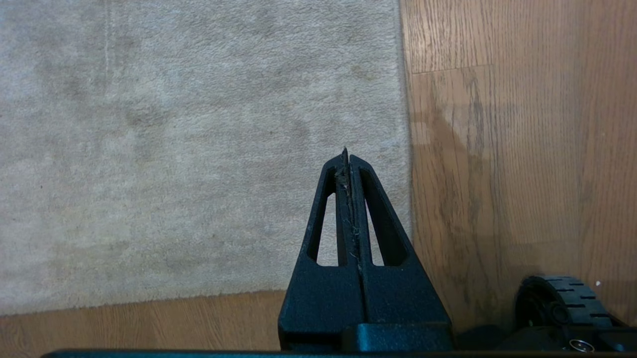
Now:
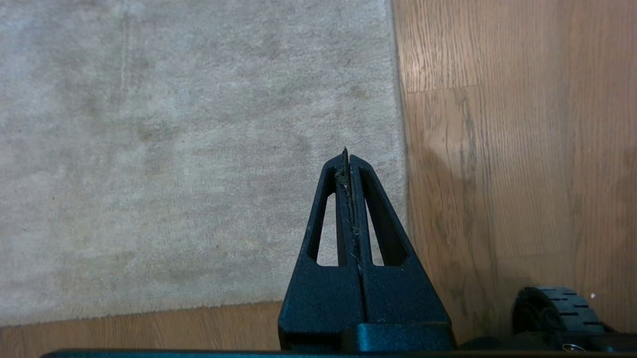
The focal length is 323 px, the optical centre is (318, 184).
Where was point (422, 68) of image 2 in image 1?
[428, 46]
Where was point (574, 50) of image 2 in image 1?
[594, 25]
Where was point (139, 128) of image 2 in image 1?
[127, 112]
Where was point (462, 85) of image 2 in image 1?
[471, 64]
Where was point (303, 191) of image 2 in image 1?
[301, 179]
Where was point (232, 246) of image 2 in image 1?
[228, 235]
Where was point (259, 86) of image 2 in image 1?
[253, 66]
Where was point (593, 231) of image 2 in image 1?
[602, 219]
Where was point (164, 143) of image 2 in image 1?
[154, 129]
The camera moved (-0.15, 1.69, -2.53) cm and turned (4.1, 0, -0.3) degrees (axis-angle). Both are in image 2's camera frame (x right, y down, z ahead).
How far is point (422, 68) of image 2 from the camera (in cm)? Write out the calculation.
Match in image 1: (428, 46)
Lens distortion: small
With the camera's turn undone = (428, 46) rotated by (-4.1, 0, 0.3) degrees = (426, 73)
Shift in y = 73 - 68 = 5 px, too small to triangulate
Depth ≈ 54.7 cm
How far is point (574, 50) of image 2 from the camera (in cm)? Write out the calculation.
Match in image 1: (594, 25)
Lens distortion: small
With the camera's turn undone = (594, 25) rotated by (-4.1, 0, 0.3) degrees = (586, 54)
Shift in x = 586 - 574 = 12 px
Pixels from centre = 586 - 318 = 268 px
Depth = (focal length · move right - pixels from centre · move ahead) / shift = (323 · (-0.15) - 268 · (-2.53)) / 12 = (-48.45 - (-678.04)) / 12 = 629.59 / 12 = 52.5 cm
